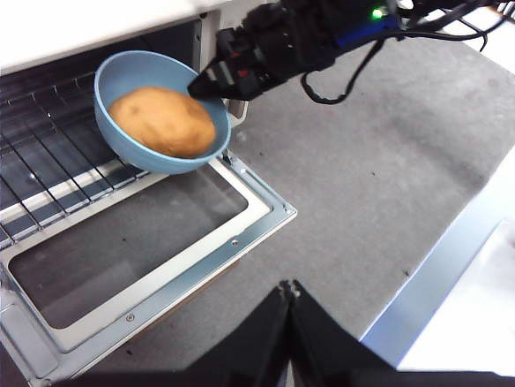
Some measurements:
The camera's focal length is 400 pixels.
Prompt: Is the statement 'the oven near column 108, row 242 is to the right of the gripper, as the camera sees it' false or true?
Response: false

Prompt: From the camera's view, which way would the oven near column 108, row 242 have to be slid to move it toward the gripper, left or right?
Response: right

